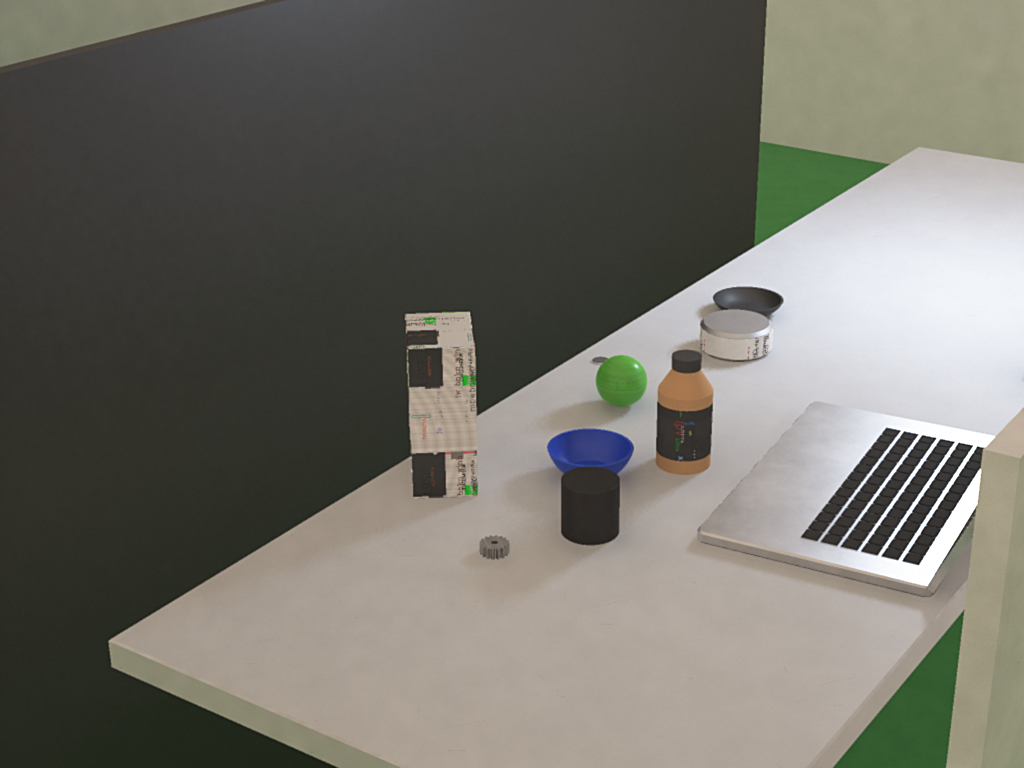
How far away does the box at pixel column 442, row 405 sit from the point where this was shot, in m? Number only. 1.62
Need the farther of the cylinder at pixel column 590, row 505 and the spot at column 460, row 102 from the camera. spot at column 460, row 102
Camera-to-spot at column 921, row 517 range, in m? Number only. 1.59
